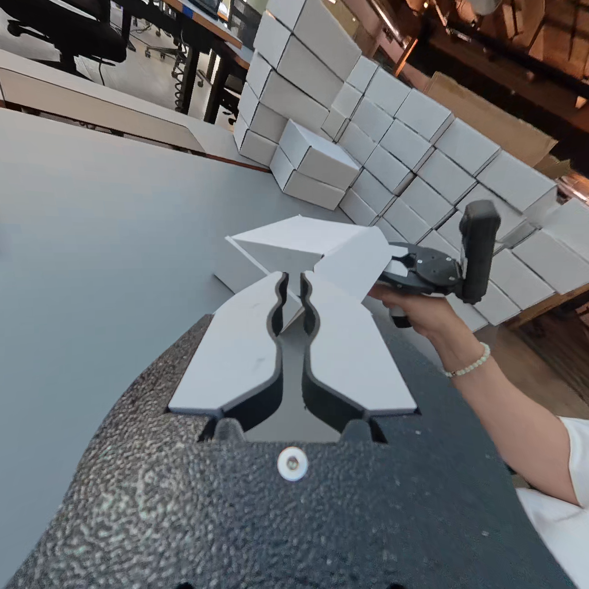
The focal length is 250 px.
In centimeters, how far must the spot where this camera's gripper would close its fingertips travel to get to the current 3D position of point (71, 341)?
16.5

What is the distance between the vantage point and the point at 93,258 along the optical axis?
222mm

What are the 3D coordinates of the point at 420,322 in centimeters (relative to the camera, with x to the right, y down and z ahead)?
(16.6, 3.7, 32.5)

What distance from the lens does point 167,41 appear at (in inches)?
140.71

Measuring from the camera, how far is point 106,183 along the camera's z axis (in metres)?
0.289

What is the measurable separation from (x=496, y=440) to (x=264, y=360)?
398mm

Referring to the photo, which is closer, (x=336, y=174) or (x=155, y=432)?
(x=155, y=432)

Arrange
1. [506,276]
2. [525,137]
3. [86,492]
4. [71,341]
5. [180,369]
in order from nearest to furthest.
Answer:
[86,492]
[180,369]
[71,341]
[506,276]
[525,137]

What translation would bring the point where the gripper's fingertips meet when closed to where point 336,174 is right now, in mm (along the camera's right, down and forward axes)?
(91, -252, 397)

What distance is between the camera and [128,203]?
0.940ft

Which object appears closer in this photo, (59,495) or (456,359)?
(59,495)

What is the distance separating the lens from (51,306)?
18.1 centimetres

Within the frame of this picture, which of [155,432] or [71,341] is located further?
[71,341]

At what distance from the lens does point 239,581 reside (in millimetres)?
36

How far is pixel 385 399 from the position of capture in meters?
0.065

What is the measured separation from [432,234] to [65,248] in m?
0.599

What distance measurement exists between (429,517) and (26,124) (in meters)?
0.473

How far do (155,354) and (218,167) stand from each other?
1.291 feet

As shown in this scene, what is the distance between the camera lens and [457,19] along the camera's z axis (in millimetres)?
4891

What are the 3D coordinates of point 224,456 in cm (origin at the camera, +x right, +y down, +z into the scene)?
(-1.4, 3.3, 5.0)

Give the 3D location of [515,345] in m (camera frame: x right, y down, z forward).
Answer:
(2.580, 0.599, 2.880)

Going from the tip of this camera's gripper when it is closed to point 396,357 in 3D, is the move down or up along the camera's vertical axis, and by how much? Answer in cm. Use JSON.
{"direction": "down", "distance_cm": 3.0}

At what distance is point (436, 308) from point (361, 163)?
0.441 m

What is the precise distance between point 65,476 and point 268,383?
0.151 metres

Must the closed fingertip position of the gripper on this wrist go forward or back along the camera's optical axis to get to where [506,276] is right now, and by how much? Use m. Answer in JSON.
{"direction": "forward", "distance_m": 0.318}

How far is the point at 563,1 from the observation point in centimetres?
363.2

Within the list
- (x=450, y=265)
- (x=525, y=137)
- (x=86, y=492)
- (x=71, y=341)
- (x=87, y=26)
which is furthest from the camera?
(x=87, y=26)
